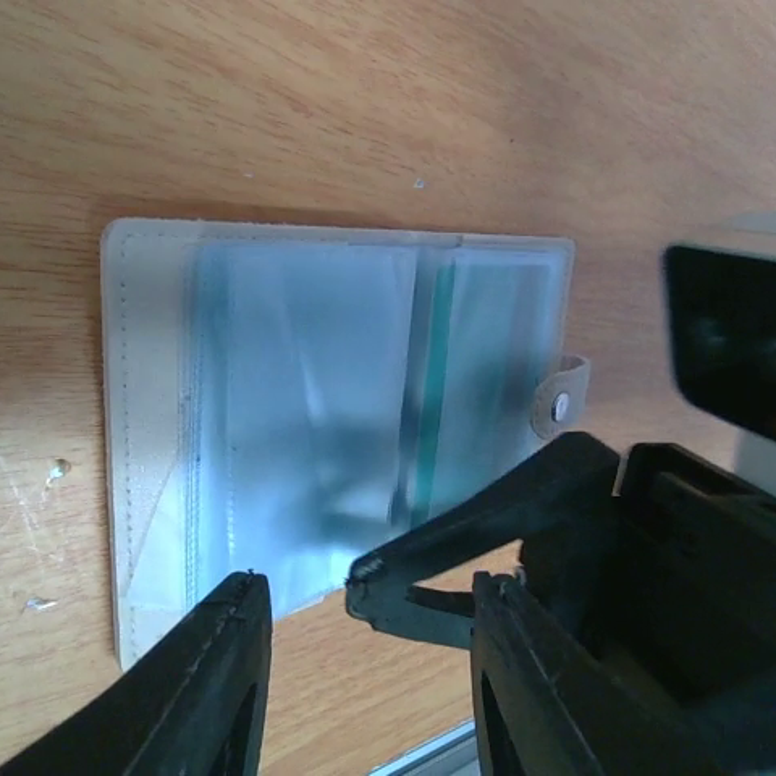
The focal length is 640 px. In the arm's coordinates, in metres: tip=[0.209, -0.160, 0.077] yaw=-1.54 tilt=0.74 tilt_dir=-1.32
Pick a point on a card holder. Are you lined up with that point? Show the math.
Card holder: at (325, 390)
Going straight down, the gripper lands at: (178, 466)
Gap right in the image ≈ 0.039 m
Gap up in the image ≈ 0.011 m
Image right, in the arm's axes = (cos(yaw), sin(yaw)) = (cos(-1.54), sin(-1.54)) = (0.031, -1.000)
Image up, in the arm's axes = (-sin(yaw), cos(yaw)) = (1.000, 0.031)
Move = gap right × image right + gap up × image up = 0.039 × (0.031, -1.000) + 0.011 × (1.000, 0.031) = (0.012, -0.039) m
Target = tip + move = (0.209, -0.160) + (0.012, -0.039) = (0.221, -0.199) m
Length of the move = √(0.012² + (-0.039)²) = 0.041 m
Lined up (within 0.02 m)? 0.041 ≥ 0.02, so no
